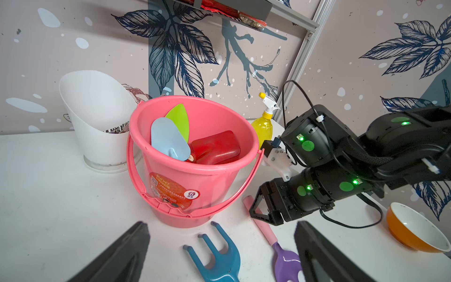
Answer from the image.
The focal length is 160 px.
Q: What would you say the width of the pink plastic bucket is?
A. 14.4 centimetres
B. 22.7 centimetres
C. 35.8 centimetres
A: B.
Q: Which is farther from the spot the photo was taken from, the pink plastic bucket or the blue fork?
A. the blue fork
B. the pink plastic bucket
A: A.
